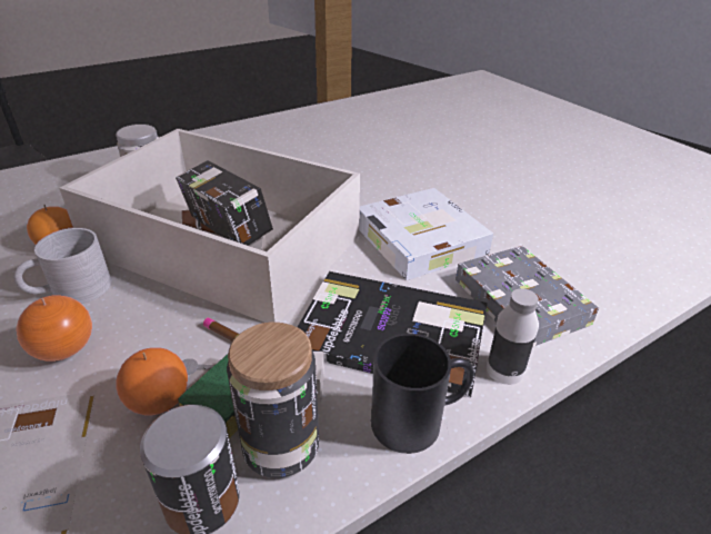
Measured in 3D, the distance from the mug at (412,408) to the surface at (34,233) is 66.7 cm.
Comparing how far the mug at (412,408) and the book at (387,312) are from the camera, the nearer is the mug.
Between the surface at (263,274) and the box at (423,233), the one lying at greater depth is the box at (423,233).
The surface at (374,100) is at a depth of 146.7 cm.
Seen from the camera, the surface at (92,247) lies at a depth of 74.9 cm.
